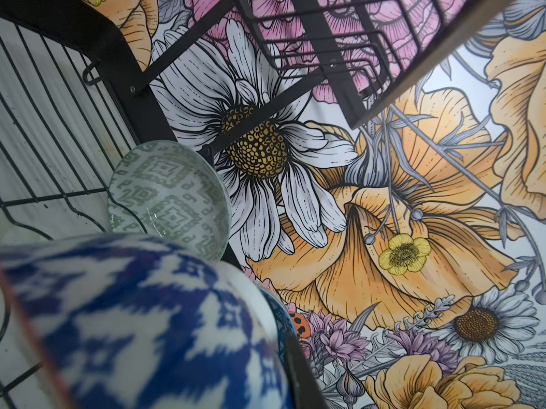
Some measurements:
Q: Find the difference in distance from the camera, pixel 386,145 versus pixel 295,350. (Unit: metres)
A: 0.218 meters.
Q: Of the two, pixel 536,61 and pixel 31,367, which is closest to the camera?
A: Pixel 31,367.
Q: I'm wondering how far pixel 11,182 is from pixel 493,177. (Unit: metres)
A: 0.454 meters.
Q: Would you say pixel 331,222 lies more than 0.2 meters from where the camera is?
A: Yes.
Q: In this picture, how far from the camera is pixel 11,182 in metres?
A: 0.146 meters.
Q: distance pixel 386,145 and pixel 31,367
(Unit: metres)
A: 0.358 meters.
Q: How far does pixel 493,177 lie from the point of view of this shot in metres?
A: 0.282 meters.
